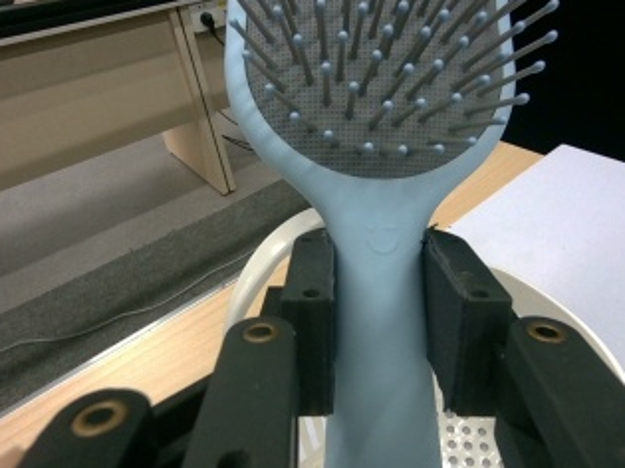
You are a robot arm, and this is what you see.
Comparing the white slotted basket at pixel <268, 254> with the light blue hairbrush at pixel <377, 145>, the nearer to the camera is the light blue hairbrush.
The distance from the camera to point <52, 215> minus the distance to point <18, 443> comes out to 1.478 metres.
In this photo, of point <445, 125> and point <161, 369>, the one closer to the camera is point <445, 125>.
The estimated depth of point <598, 233> from the camera is 0.345 metres.
The photo places point <207, 100> at a depth of 1.526 metres.
The camera sees point <227, 373> at a depth of 0.062 metres.
